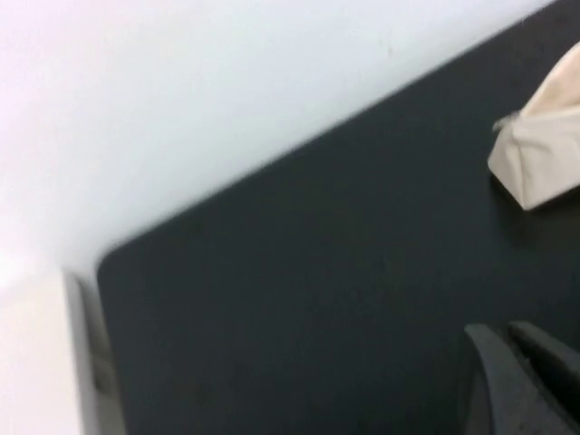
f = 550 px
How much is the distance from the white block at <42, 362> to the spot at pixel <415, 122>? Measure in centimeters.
47.9 cm
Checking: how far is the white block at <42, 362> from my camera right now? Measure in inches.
23.0 in
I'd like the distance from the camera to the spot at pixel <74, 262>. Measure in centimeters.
66.8 cm
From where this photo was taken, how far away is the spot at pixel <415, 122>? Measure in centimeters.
60.9 cm
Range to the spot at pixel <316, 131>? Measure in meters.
0.665 m
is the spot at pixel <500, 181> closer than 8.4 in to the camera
no
